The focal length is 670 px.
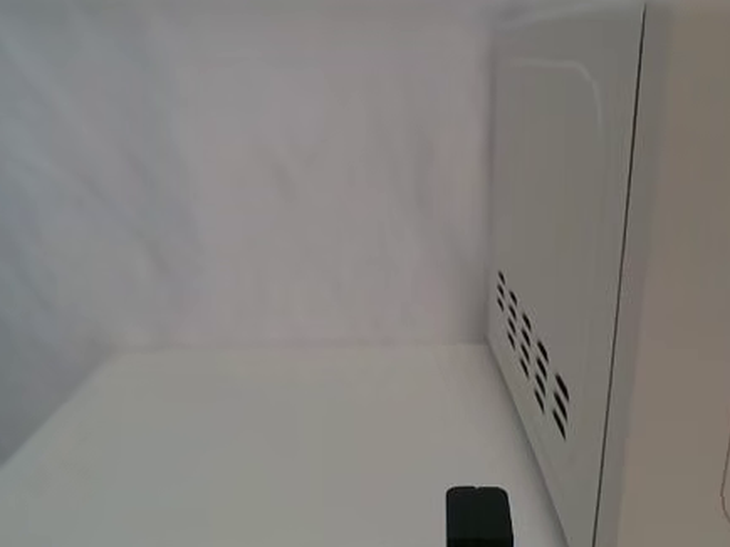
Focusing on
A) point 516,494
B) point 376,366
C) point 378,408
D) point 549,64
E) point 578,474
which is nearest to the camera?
point 578,474

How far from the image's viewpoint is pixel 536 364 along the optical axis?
36.1 centimetres

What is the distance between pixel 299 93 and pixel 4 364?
0.335m

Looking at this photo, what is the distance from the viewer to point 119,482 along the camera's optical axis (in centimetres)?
40.1

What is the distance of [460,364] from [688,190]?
341mm

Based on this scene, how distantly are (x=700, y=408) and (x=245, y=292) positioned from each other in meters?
0.396

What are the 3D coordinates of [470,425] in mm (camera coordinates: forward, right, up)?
(444, 71, -102)

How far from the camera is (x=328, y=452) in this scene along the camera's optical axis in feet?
1.385

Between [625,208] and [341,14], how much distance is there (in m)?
0.323

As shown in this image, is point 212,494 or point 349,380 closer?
point 212,494

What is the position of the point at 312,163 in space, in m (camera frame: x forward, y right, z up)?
(0.516, -0.039, 0.084)

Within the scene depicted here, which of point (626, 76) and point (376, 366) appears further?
point (376, 366)

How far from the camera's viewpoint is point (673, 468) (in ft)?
0.765

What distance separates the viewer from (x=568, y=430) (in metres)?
0.298

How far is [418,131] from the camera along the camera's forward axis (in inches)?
19.85

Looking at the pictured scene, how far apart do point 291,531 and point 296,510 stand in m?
0.016

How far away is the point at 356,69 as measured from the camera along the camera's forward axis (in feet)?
1.607

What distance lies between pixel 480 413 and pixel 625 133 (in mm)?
281

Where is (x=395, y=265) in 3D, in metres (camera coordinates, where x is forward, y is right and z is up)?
(0.543, 0.025, 0.006)

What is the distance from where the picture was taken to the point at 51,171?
1.728 ft

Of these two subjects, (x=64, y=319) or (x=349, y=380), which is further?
(x=64, y=319)

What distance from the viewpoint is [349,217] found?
20.87 inches

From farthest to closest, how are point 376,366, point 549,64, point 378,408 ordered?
point 376,366, point 378,408, point 549,64
